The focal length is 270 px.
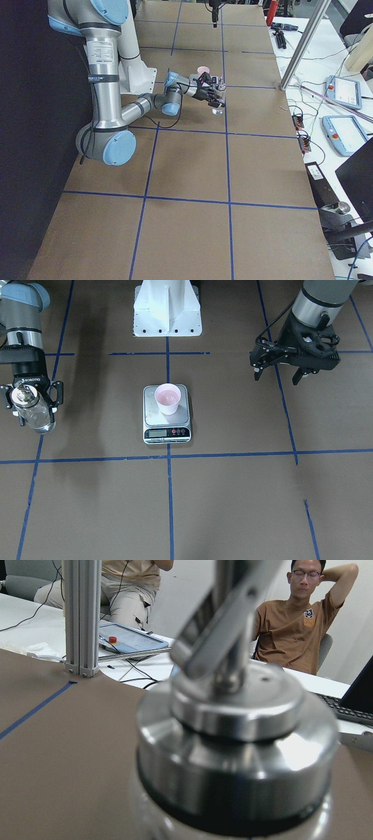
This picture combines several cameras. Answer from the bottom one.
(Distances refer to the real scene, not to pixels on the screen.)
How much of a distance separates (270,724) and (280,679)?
0.053m

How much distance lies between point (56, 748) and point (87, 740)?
49 millimetres

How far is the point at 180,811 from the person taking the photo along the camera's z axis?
205 mm

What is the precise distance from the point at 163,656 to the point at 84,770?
730 mm

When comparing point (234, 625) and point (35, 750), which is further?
point (35, 750)

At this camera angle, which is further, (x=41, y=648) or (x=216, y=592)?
(x=41, y=648)

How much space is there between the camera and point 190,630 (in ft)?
0.551

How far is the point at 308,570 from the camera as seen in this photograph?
1.420 metres

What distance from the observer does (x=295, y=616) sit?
1553 millimetres

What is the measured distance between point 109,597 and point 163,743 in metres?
1.535

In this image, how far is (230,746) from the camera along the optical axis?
0.616 feet

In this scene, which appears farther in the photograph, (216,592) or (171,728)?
(171,728)

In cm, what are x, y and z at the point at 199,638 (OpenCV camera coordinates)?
(0.7, -3.6, 15.8)

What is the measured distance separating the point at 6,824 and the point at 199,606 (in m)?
0.321

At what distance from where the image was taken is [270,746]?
0.195 meters

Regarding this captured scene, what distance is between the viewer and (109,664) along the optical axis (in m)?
0.913

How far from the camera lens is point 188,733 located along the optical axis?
0.644 feet

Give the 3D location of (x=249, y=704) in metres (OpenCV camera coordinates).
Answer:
(0.043, 0.003, 0.184)

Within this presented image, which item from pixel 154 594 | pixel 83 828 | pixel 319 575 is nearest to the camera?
pixel 83 828

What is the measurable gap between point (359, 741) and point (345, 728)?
0.588 ft

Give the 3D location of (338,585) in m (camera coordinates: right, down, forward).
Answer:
(0.814, -0.613, 1.447)

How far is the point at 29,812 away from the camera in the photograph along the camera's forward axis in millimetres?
323

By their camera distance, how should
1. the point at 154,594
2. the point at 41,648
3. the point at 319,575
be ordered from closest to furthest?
the point at 41,648, the point at 319,575, the point at 154,594
